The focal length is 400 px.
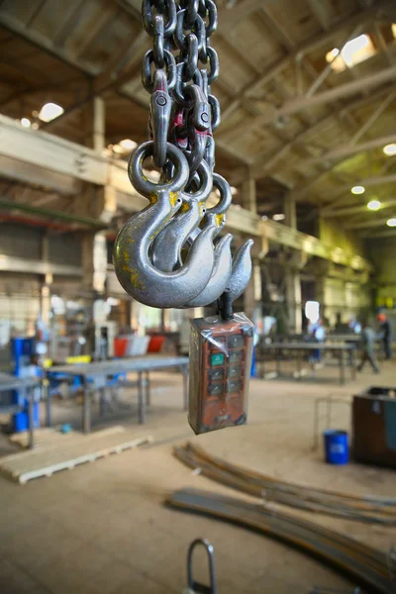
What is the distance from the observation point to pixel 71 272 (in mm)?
18234

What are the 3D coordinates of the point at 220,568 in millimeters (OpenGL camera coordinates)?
(159, -1938, -2889)

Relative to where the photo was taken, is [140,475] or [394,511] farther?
[140,475]

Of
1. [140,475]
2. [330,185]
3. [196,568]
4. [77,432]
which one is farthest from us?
[330,185]

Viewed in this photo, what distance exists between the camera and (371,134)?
1549cm

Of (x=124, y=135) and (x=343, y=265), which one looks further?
(x=343, y=265)

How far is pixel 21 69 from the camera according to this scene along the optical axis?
10250 mm

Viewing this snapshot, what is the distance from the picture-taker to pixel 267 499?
3.91 metres

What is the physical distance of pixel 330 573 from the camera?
2.85 meters

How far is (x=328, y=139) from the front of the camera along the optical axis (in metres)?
15.1

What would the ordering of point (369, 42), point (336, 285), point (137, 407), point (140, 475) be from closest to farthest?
point (140, 475) < point (137, 407) < point (369, 42) < point (336, 285)

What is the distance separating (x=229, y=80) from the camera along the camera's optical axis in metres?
11.1

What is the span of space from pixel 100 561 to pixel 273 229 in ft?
44.2

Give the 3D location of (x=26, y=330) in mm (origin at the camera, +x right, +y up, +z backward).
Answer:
(-6736, -1301, -15883)

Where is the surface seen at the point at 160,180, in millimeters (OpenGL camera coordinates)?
(-89, 279, -972)

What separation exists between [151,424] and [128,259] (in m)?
6.58

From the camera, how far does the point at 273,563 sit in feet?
9.68

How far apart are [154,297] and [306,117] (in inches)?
575

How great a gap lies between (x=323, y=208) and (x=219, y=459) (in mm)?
18359

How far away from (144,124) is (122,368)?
9.30 metres

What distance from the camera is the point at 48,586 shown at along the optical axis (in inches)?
108

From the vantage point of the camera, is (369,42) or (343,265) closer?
(369,42)

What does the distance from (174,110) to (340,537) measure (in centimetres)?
339
